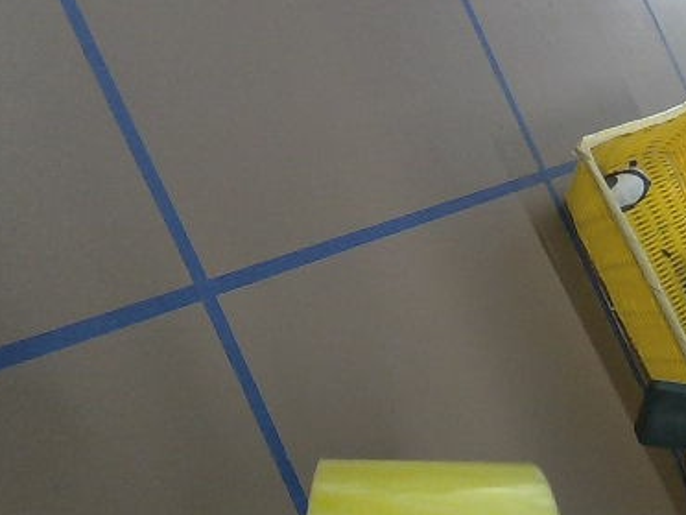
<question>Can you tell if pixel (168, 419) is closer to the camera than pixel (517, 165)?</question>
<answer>yes</answer>
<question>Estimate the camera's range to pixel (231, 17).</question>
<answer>0.572 m</answer>
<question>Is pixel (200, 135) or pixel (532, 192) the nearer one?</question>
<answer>pixel (200, 135)</answer>
